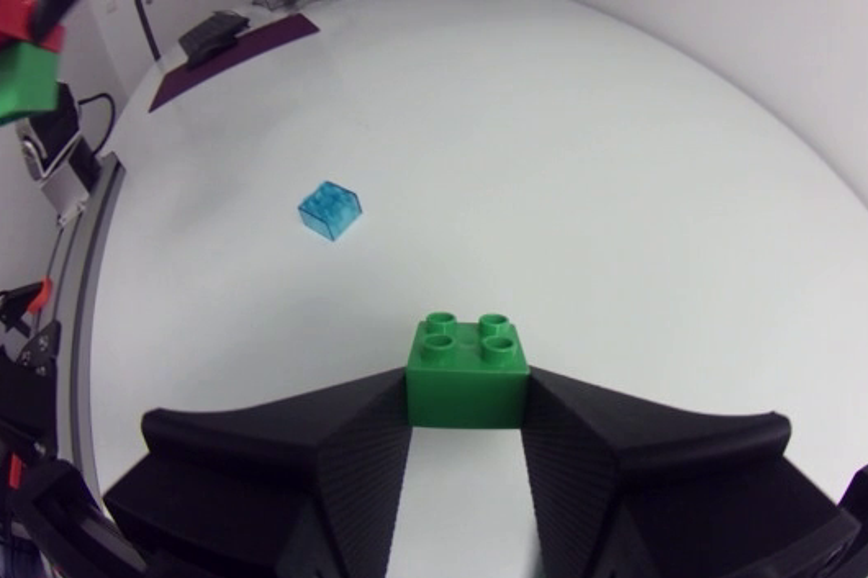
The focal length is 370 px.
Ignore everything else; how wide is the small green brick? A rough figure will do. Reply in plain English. 33 mm wide.
